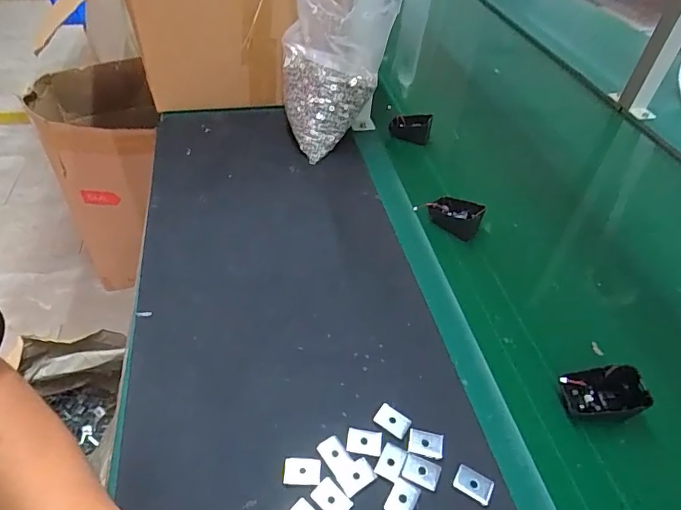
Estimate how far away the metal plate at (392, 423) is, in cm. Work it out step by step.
Opposite edges: (377, 410), (407, 431)
True size ≈ 3.1 cm
Apparent size = sqrt((407 - 377)^2 + (431 - 410)^2) = 37 px
Focal length ≈ 470 px
Distance = focal length * true size / apparent size = 470 * 3.1 / 37 = 39.4 cm
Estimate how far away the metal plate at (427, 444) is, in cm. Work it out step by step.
Opposite edges: (408, 440), (443, 449)
True size ≈ 3.0 cm
Apparent size = sqrt((443 - 408)^2 + (449 - 440)^2) = 36 px
Distance = focal length * true size / apparent size = 470 * 3.0 / 36 = 39.2 cm
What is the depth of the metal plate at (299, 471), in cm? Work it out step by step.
Opposite edges: (283, 471), (320, 471)
True size ≈ 2.9 cm
Apparent size = 320 - 283 = 37 px
Distance = focal length * true size / apparent size = 470 * 2.9 / 37 = 36.8 cm
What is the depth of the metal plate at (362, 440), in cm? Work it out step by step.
Opposite edges: (346, 439), (381, 445)
True size ≈ 3.0 cm
Apparent size = sqrt((381 - 346)^2 + (445 - 439)^2) = 36 px
Distance = focal length * true size / apparent size = 470 * 3.0 / 36 = 39.2 cm
